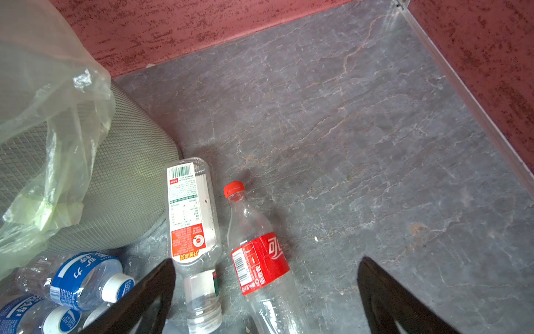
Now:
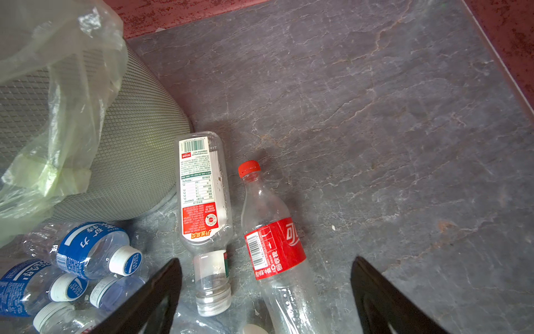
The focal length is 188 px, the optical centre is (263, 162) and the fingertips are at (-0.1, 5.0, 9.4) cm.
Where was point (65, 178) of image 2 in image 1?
[59, 212]
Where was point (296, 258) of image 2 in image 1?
[278, 270]
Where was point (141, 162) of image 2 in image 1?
[131, 191]
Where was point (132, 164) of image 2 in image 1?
[123, 194]
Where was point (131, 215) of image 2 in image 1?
[124, 243]
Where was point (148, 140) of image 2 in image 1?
[137, 170]
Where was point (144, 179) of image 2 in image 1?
[135, 206]
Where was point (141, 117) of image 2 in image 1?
[130, 150]
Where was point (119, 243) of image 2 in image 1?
[112, 271]
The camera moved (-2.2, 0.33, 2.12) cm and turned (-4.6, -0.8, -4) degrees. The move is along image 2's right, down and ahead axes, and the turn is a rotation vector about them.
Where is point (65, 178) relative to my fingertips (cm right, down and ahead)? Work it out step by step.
Match in image 1: (59, 212)
Lens distortion: small
Corrected for the turn = (59, 212) rotated by (4.6, 0.8, 4) degrees = (65, 182)
Parallax in y = 182 − 178 = 4 px, too small to triangulate
Estimated depth ≈ 14.2 cm
Right of the camera = (x − centre x) × depth ÷ focal length = (65 − 263) × 14.2 ÷ 188 = -15.0 cm
Down from the camera = (y − centre y) × depth ÷ focal length = (178 − 162) × 14.2 ÷ 188 = 1.2 cm
From the fingertips = (right, down, depth) − fingertips = (-15.0, 1.2, 14.2) − (-0.1, 5.0, 9.4) = (-14.9, -3.8, 4.8) cm
Is that point where the fingertips would close? no
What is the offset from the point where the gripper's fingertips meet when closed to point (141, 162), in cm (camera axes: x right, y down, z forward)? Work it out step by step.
Match in image 1: (131, 191)
Lens distortion: small
Corrected for the turn = (131, 191) rotated by (4.6, 0.8, 4) degrees = (135, 167)
Parallax in x = 135 − 141 = -6 px, too small to triangulate
Estimated depth ≈ 22.8 cm
Right of the camera = (x − centre x) × depth ÷ focal length = (141 − 263) × 22.8 ÷ 188 = -14.8 cm
Down from the camera = (y − centre y) × depth ÷ focal length = (162 − 162) × 22.8 ÷ 188 = 0.0 cm
From the fingertips = (right, down, depth) − fingertips = (-14.8, 0.0, 22.8) − (-0.1, 5.0, 9.4) = (-14.7, -5.0, 13.4) cm
Is that point where the fingertips would close? no
